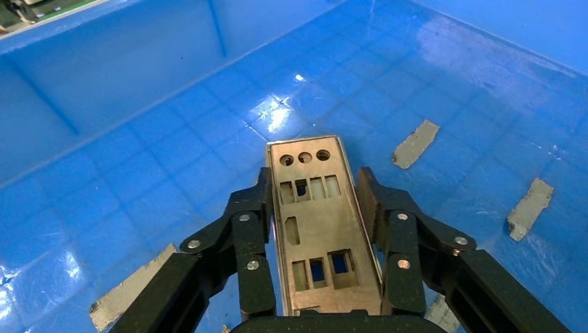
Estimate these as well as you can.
[INFO] estimated depth of the spot at <186, 270>: 3.7 in.
[INFO] estimated depth of the spot at <301, 115>: 8.5 in.
[INFO] estimated depth of the spot at <445, 78>: 9.1 in.
[INFO] estimated depth of the spot at <130, 225>: 6.8 in.
[INFO] estimated depth of the spot at <110, 74>: 7.6 in.
[INFO] estimated depth of the spot at <69, 95>: 7.3 in.
